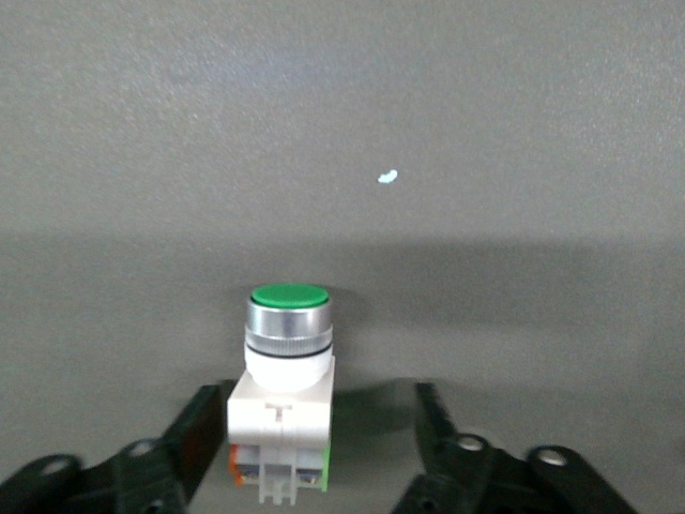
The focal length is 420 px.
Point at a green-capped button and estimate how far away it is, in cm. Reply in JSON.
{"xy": [274, 295], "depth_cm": 13.3}
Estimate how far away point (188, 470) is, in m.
0.123
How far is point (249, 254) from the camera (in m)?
0.149
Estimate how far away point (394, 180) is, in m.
0.143
